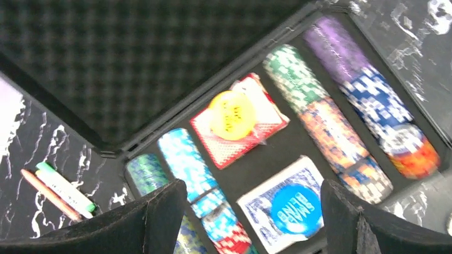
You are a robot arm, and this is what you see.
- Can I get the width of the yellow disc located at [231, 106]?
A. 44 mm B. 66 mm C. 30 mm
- A. 44 mm
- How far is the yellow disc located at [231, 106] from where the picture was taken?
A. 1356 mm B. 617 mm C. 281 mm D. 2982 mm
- C. 281 mm
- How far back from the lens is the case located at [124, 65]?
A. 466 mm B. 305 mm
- B. 305 mm
